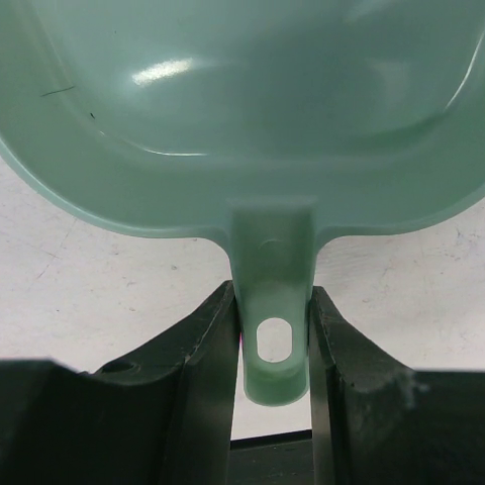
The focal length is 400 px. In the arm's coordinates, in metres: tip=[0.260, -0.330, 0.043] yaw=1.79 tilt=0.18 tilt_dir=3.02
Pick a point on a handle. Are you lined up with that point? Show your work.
Handle: at (273, 255)
Going straight down, the gripper lands at: (273, 245)
Gap right in the image ≈ -0.001 m
Gap up in the image ≈ 0.029 m (measured parallel to the ground, though from here the point appears below the landing spot)
Image right, in the arm's axes = (cos(yaw), sin(yaw)) = (cos(1.79), sin(1.79)) = (-0.217, 0.976)
Image up, in the arm's axes = (-sin(yaw), cos(yaw)) = (-0.976, -0.217)
Move = gap right * image right + gap up * image up = -0.001 * (-0.217, 0.976) + 0.029 * (-0.976, -0.217) = (-0.028, -0.007) m
New position = tip + move = (0.260, -0.330) + (-0.028, -0.007) = (0.232, -0.337) m
Length of the move = sqrt((-0.028)^2 + (-0.007)^2) = 0.029 m
Lined up (within 0.02 m)? 0.029 >= 0.02, so no
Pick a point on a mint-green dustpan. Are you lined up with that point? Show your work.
Mint-green dustpan: at (268, 128)
Going straight down, the gripper lands at: (273, 245)
Gap right in the image ≈ -0.001 m
Gap up in the image ≈ 0.057 m
Image right, in the arm's axes = (cos(yaw), sin(yaw)) = (cos(1.79), sin(1.79)) = (-0.217, 0.976)
Image up, in the arm's axes = (-sin(yaw), cos(yaw)) = (-0.976, -0.217)
Move = gap right * image right + gap up * image up = -0.001 * (-0.217, 0.976) + 0.057 * (-0.976, -0.217) = (-0.055, -0.013) m
New position = tip + move = (0.260, -0.330) + (-0.055, -0.013) = (0.205, -0.343) m
Length of the move = sqrt((-0.055)^2 + (-0.013)^2) = 0.057 m
Lined up (within 0.02 m)? 0.057 >= 0.02, so no
